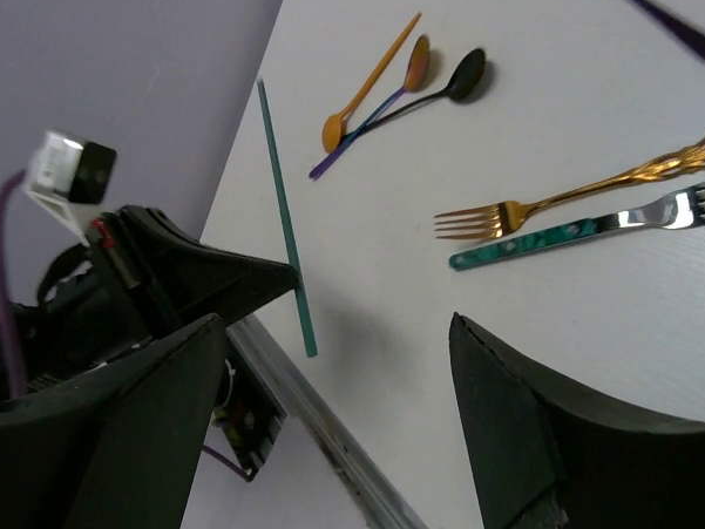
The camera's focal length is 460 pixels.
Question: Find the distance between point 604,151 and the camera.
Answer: about 30.2 cm

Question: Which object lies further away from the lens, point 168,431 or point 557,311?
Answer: point 557,311

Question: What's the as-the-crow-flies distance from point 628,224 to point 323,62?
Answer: about 43.8 cm

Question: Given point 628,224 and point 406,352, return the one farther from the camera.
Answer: point 406,352

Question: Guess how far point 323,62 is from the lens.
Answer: about 58.8 cm

